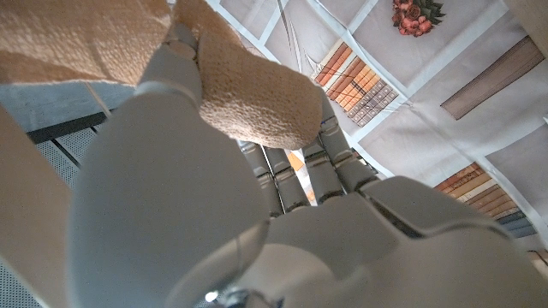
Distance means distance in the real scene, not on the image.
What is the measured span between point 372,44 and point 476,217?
18.96 inches

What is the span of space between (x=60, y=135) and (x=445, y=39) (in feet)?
5.815

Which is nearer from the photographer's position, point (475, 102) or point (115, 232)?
point (115, 232)

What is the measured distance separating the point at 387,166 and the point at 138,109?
1.904 feet

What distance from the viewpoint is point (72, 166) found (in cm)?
111.0

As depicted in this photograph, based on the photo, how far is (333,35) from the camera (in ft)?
1.458

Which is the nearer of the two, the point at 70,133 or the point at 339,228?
the point at 339,228

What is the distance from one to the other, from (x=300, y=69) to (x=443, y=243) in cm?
51.3

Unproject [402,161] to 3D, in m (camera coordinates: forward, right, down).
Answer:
(0.494, 0.345, 0.006)

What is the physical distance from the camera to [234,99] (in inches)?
3.87

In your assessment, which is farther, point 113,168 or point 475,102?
point 475,102

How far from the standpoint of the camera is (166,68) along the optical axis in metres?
0.075

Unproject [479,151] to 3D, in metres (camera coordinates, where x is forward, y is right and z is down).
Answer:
(0.431, 0.473, -0.014)

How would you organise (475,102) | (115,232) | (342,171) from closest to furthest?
(115,232) → (342,171) → (475,102)

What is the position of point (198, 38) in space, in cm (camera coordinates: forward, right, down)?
(9.9, -3.7, -5.7)

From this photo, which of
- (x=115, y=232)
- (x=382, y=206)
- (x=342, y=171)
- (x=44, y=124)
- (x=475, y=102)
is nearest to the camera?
(x=115, y=232)

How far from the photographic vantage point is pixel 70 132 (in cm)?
117.6

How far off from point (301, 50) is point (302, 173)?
33.0cm

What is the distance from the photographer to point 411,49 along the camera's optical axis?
0.404 metres

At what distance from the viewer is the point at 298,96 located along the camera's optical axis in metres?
0.114

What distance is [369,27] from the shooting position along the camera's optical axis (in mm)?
416

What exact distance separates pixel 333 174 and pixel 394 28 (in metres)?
0.447

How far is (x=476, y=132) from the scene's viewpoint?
1.373 ft
